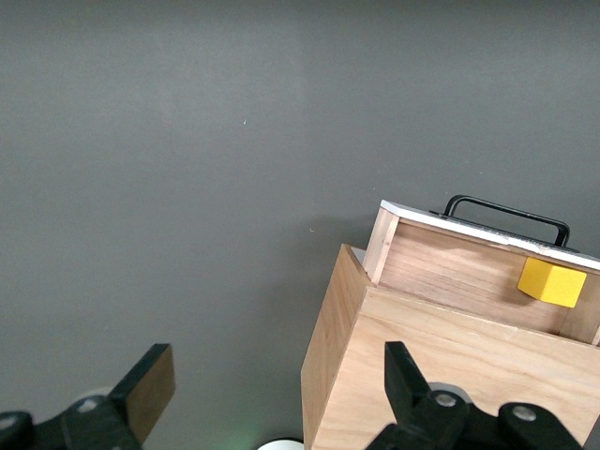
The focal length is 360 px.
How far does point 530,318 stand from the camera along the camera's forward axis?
50.0 centimetres

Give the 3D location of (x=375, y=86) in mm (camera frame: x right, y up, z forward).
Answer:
(113, 222, 566)

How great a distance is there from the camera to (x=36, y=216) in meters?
0.593

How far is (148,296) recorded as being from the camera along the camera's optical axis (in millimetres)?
629

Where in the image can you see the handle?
[508, 212]

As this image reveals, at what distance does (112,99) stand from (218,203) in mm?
227

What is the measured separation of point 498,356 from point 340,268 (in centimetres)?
24.3

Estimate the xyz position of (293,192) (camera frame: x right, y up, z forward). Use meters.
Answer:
(-0.015, 0.060, 0.598)

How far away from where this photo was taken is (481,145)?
59.0 centimetres

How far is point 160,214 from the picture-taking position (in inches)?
23.58

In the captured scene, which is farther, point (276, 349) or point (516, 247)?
point (276, 349)

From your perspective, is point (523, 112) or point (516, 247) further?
point (523, 112)

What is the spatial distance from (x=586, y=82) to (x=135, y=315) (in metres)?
0.841

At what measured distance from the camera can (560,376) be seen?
0.443m

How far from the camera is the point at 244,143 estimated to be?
0.579 meters

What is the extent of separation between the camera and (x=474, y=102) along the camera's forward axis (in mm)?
576

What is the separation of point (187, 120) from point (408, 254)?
39.1 centimetres

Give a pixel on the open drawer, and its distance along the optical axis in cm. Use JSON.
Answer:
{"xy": [468, 267], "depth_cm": 48.5}

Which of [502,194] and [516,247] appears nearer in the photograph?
[516,247]
